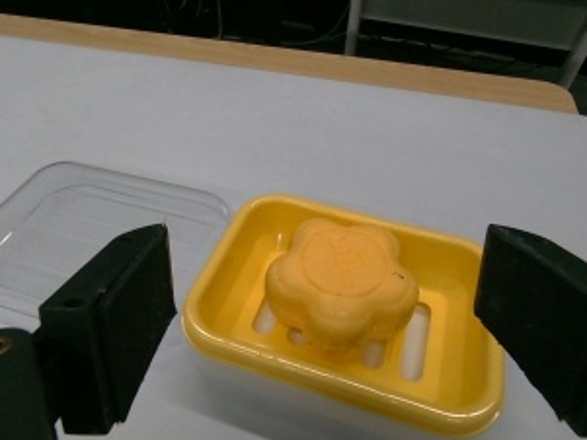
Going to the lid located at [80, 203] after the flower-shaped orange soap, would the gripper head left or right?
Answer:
Left
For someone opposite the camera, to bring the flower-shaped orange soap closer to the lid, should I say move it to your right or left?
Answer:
Right
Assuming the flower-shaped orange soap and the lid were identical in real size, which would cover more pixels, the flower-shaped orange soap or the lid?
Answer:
The flower-shaped orange soap
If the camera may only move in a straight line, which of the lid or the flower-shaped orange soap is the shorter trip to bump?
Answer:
The flower-shaped orange soap
